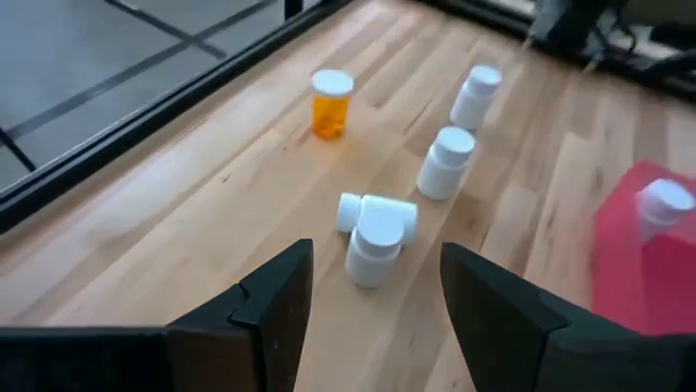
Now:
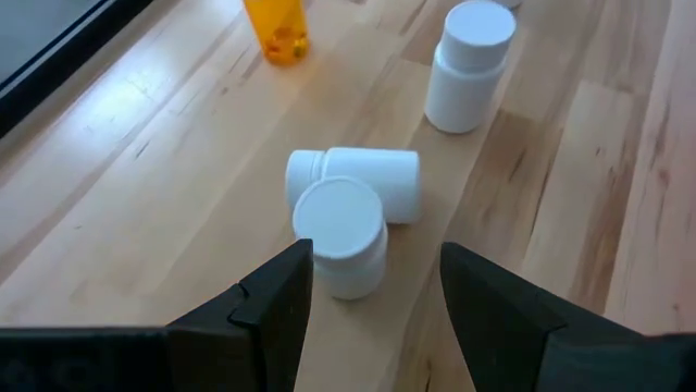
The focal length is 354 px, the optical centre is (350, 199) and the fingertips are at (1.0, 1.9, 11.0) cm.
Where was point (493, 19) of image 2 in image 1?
[463, 139]
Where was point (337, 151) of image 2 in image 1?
[370, 197]
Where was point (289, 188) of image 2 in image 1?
[340, 214]
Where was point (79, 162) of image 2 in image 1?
[180, 180]
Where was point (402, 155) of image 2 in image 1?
[409, 205]
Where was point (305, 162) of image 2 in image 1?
[352, 200]
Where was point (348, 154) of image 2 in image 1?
[378, 199]
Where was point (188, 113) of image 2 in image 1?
[259, 159]
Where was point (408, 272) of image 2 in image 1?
[403, 276]
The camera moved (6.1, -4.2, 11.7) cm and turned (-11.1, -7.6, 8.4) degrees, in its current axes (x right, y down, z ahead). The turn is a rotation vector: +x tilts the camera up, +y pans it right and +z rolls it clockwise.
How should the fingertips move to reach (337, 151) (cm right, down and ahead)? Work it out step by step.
In image 1: (370, 197)
Lens distortion: small
With the camera's turn undone = (370, 197) rotated by (11.1, 7.6, -8.4) degrees = (413, 120)
Shift in x = 413 - 337 = 76 px
Pixels from centre = 413 - 350 = 63 px
Depth = (focal length * move right - pixels from centre * move ahead) / shift = (354 * 6.1 - 63 * 11.7) / 76 = (2159.4 - 737.1) / 76 = 1422.3 / 76 = 18.7 cm
Right of the camera = (x - centre x) * depth / focal length = (337 - 350) * 18.7 / 354 = -0.7 cm
Down from the camera = (y - centre y) * depth / focal length = (151 - 199) * 18.7 / 354 = -2.5 cm
From the fingertips = (right, down, depth) - fingertips = (-0.7, -2.5, 18.7) - (1.0, 1.9, 11.0) = (-1.7, -4.4, 7.7) cm
Would the fingertips close on that exact spot? no
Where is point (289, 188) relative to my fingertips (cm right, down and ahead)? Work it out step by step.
In image 1: (340, 214)
Lens distortion: small
With the camera's turn undone = (340, 214) rotated by (11.1, 7.6, -8.4) degrees = (384, 143)
Shift in x = 384 - 289 = 95 px
Pixels from centre = 384 - 350 = 34 px
Depth = (focal length * move right - pixels from centre * move ahead) / shift = (354 * 6.1 - 34 * 11.7) / 95 = (2159.4 - 397.8) / 95 = 1761.6 / 95 = 18.5 cm
Right of the camera = (x - centre x) * depth / focal length = (289 - 350) * 18.5 / 354 = -3.2 cm
Down from the camera = (y - centre y) * depth / focal length = (188 - 199) * 18.5 / 354 = -0.6 cm
From the fingertips = (right, down, depth) - fingertips = (-3.2, -0.6, 18.5) - (1.0, 1.9, 11.0) = (-4.2, -2.5, 7.5) cm
Would the fingertips close on that exact spot? no
